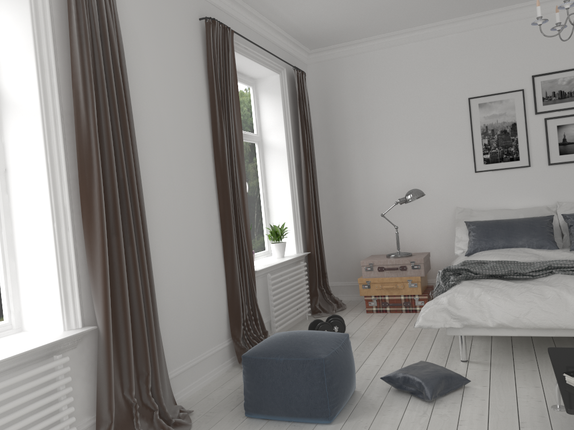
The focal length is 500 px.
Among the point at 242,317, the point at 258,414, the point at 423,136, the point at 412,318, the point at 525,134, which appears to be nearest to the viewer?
the point at 258,414

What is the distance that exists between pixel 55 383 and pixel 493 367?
2.65 m

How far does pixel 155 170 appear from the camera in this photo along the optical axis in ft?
10.6

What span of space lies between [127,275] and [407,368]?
1768 millimetres

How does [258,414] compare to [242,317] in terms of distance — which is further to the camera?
[242,317]

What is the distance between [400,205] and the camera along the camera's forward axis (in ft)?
19.0

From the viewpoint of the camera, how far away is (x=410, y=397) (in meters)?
2.99

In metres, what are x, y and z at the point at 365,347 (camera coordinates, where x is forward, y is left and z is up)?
(4.07, -0.64, -1.07)

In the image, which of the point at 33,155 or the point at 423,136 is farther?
the point at 423,136

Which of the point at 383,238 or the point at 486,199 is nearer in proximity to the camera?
the point at 486,199

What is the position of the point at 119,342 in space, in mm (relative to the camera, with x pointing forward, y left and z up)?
(2655, 884, -670)

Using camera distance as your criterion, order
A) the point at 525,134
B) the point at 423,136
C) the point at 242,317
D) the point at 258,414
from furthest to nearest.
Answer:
the point at 423,136 → the point at 525,134 → the point at 242,317 → the point at 258,414

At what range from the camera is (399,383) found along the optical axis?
3.05 m

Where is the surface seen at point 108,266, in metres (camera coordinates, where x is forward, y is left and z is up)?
(2.65, 0.94, -0.27)

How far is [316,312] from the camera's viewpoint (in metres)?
5.39

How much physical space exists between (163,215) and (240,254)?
0.93 metres

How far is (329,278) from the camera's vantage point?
6.17m

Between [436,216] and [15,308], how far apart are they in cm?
435

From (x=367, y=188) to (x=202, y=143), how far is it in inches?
105

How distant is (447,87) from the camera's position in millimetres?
5529

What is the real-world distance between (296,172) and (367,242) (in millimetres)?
1249

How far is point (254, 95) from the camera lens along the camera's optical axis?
547 centimetres

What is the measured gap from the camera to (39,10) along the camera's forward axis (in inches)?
99.3
